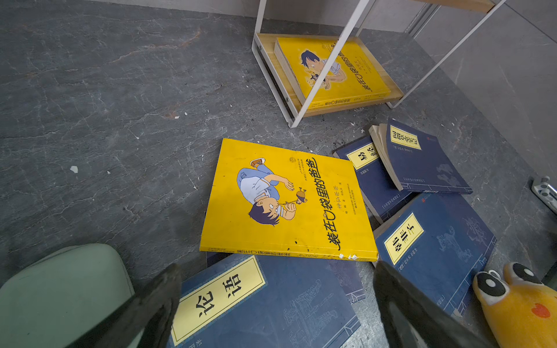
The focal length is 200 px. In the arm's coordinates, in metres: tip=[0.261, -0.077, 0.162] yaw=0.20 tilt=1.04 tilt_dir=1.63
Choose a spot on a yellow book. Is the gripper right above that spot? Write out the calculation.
Yellow book: pixel (287, 207)
Going straight down, the gripper lands at: (246, 287)
Offset right in the picture ~ 0.044 m
Offset up in the picture ~ 0.083 m
Picture right, in the arm's axes = (cos(yaw), sin(yaw)) = (cos(0.20), sin(0.20)) = (0.980, 0.199)
Picture up, in the arm's axes = (-sin(yaw), cos(yaw)) = (-0.199, 0.980)
Move = offset right * picture right + offset up * picture up = 0.044 * (0.980, 0.199) + 0.083 * (-0.199, 0.980) = (0.027, 0.090) m
New position = tip + move = (0.261, -0.077) + (0.027, 0.090) = (0.288, 0.013) m
Length of the move = sqrt(0.027**2 + 0.090**2) = 0.094 m
Lined up (within 0.02 m)? 0.094 >= 0.02, so no
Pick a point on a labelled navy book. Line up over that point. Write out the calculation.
Labelled navy book: pixel (420, 168)
Going straight down, the gripper lands at: (246, 287)
Offset right in the picture ~ 0.305 m
Offset up in the picture ~ 0.175 m
Picture right, in the arm's axes = (cos(yaw), sin(yaw)) = (cos(0.20), sin(0.20)) = (0.980, 0.199)
Picture up, in the arm's axes = (-sin(yaw), cos(yaw)) = (-0.199, 0.980)
Move = offset right * picture right + offset up * picture up = 0.305 * (0.980, 0.199) + 0.175 * (-0.199, 0.980) = (0.264, 0.232) m
New position = tip + move = (0.261, -0.077) + (0.264, 0.232) = (0.525, 0.155) m
Length of the move = sqrt(0.264**2 + 0.232**2) = 0.351 m
Lined up before moving (within 0.02 m)? 0.351 >= 0.02, so no
